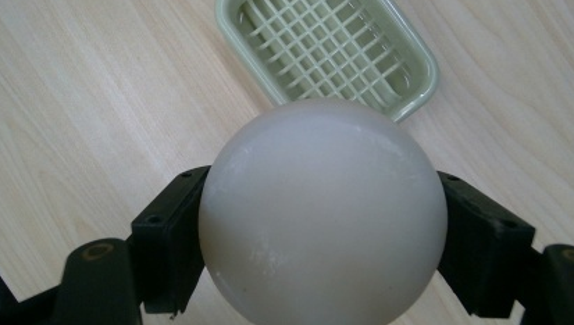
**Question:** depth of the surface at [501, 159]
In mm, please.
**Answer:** Roughly 198 mm

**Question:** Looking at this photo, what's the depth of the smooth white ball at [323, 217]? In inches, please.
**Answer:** Roughly 2.8 in

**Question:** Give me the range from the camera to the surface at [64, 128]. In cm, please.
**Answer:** Roughly 20.6 cm

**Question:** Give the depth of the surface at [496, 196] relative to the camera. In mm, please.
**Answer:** Roughly 200 mm

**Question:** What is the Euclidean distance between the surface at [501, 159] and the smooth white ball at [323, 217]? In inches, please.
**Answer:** Roughly 7.2 in

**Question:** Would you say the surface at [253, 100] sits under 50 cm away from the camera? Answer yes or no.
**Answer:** Yes

